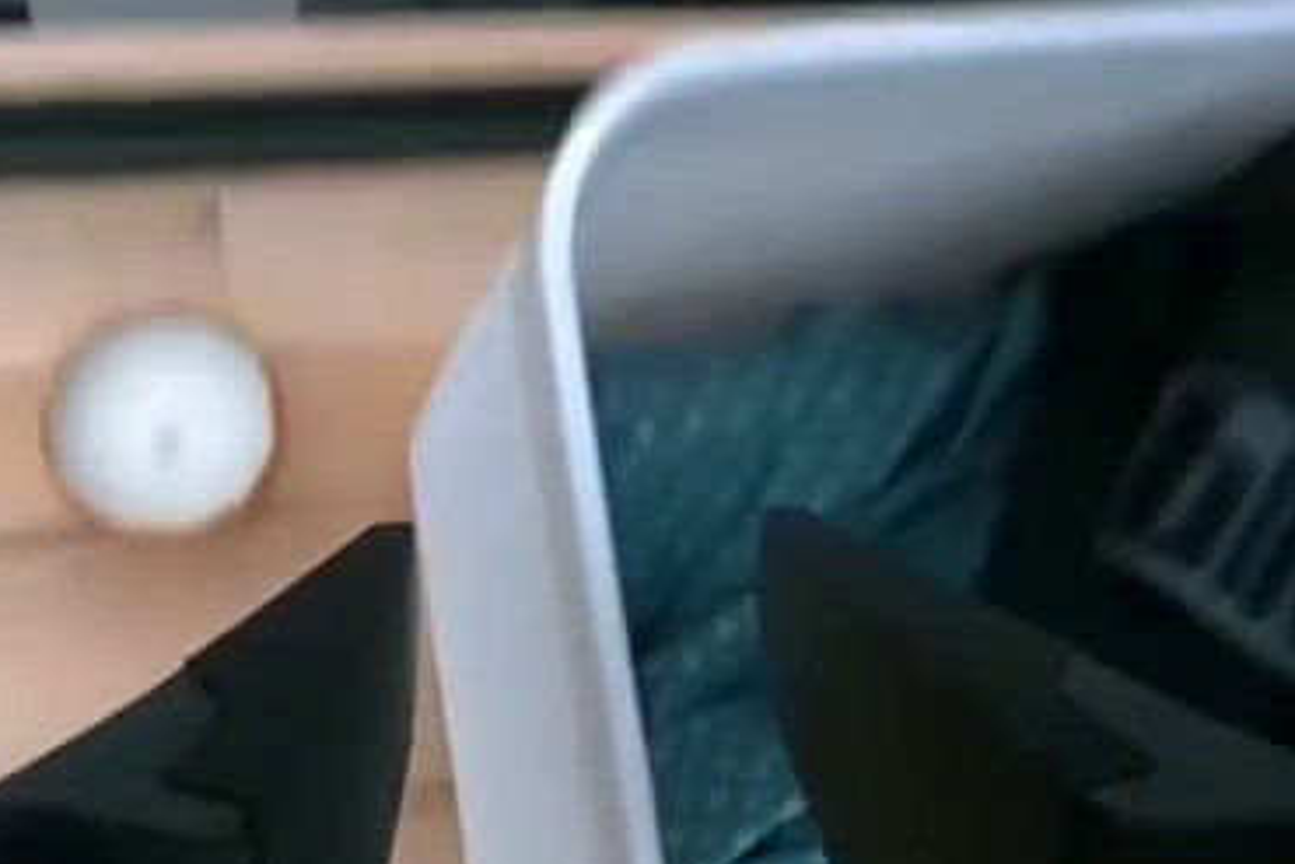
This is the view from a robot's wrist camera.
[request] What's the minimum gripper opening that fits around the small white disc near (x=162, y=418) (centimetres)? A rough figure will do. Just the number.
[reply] 6
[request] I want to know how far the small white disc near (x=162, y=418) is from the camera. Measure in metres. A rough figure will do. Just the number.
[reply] 0.28
